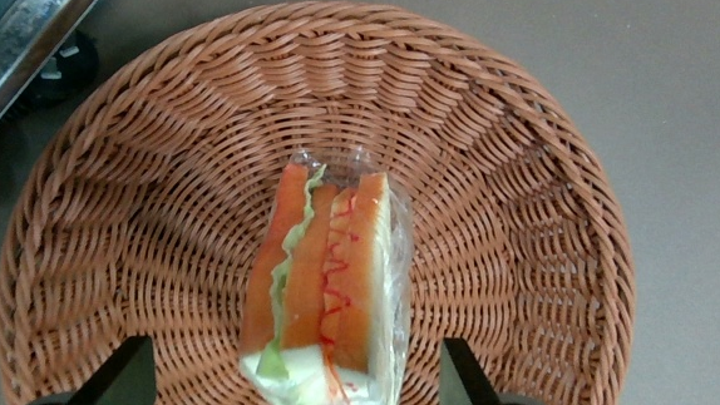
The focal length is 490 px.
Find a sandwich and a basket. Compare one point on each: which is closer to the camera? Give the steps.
Sandwich: at (328, 299), depth ~ 15.8 cm
Basket: at (134, 210), depth ~ 25.0 cm
Comparison: 15.8 < 25.0
Closer to the camera: sandwich
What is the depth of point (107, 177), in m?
0.228
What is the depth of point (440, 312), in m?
0.263
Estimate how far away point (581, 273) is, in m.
0.236
